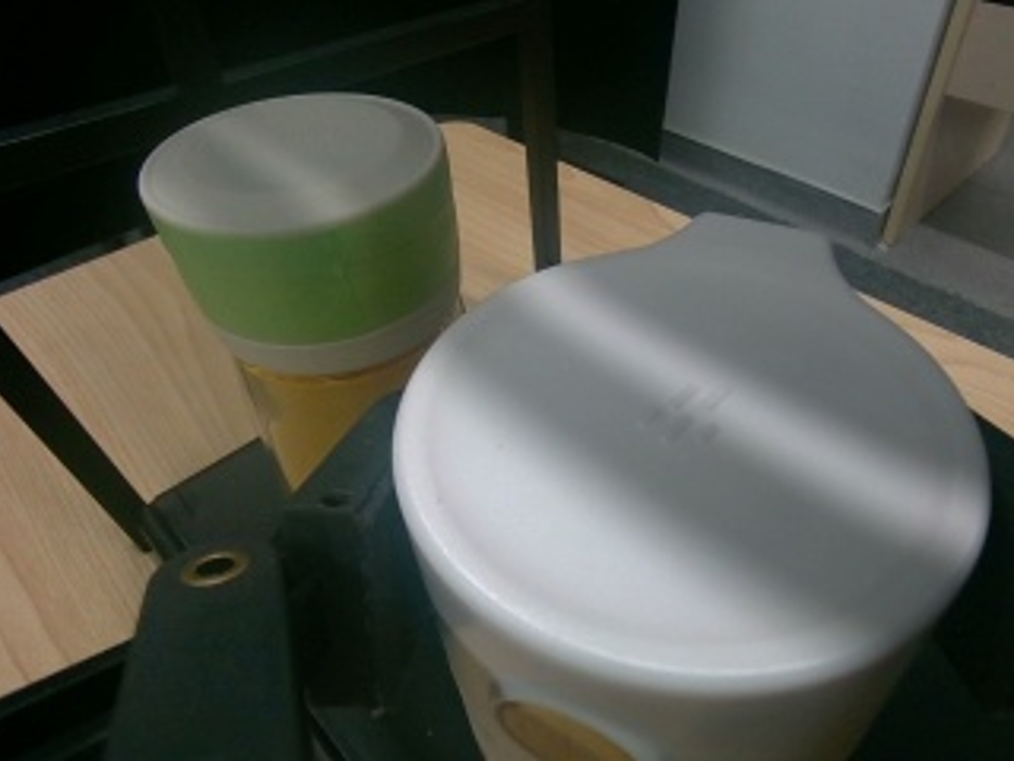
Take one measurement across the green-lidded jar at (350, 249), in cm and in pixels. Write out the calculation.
Actual size ≈ 5.3 cm
Endpoints: (211, 322), (450, 198)
Apparent size = sqrt((450 - 211)^2 + (322 - 198)^2) = 269 px
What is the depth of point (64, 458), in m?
0.201
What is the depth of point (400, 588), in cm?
8.0
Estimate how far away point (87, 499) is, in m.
0.286
